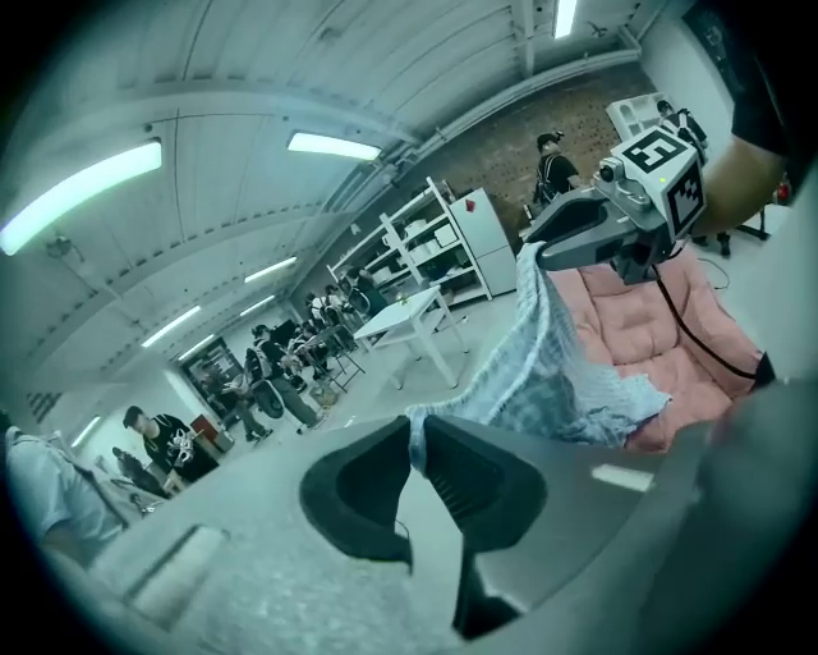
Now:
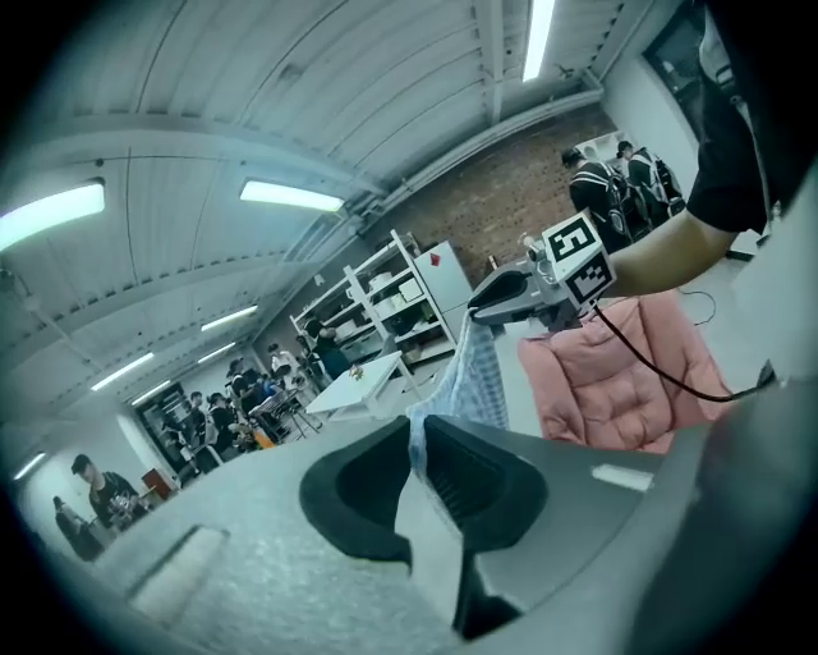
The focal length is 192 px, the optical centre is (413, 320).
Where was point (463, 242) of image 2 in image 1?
[497, 190]
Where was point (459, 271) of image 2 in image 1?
[494, 218]
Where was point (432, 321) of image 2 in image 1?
[466, 266]
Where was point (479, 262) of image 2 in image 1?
[514, 212]
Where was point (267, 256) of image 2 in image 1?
[305, 208]
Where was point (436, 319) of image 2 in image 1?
[470, 264]
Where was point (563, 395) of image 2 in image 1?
[580, 298]
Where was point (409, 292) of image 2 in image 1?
[444, 237]
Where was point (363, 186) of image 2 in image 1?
[398, 135]
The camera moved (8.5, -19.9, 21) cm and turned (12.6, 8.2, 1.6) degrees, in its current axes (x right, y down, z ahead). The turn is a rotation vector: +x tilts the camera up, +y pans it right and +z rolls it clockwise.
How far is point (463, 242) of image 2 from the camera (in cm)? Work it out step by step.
Same point in image 1: (497, 190)
Lens distortion: too large to triangulate
Depth by eye ≈ 285.6 cm
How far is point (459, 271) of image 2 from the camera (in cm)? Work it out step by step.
Same point in image 1: (494, 218)
Lens distortion: too large to triangulate
Depth by eye ≈ 245.3 cm
